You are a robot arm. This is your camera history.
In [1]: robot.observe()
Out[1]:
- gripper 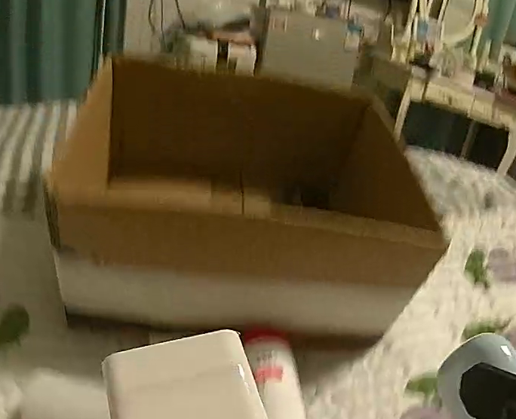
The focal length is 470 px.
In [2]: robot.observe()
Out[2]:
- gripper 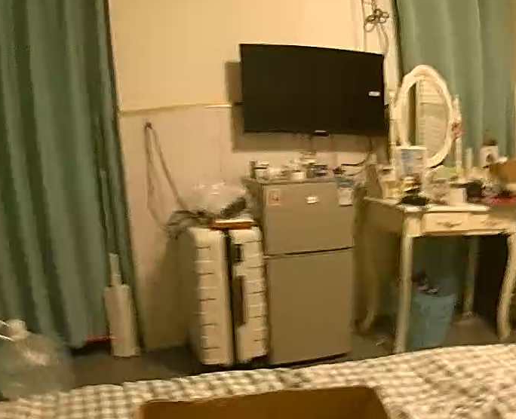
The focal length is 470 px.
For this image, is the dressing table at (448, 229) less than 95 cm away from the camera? No.
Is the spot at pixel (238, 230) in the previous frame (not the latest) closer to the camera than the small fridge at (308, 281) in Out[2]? Yes.
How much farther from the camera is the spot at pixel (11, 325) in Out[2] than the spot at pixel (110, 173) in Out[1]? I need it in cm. 103.4 cm.
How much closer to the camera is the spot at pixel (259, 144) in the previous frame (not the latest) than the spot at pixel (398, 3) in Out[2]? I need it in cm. 188.6 cm.
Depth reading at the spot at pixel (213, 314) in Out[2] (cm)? Approx. 183.4 cm.
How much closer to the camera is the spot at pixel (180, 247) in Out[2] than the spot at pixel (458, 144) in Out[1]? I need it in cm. 39.1 cm.
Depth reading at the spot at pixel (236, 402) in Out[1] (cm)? Approx. 10.5 cm.
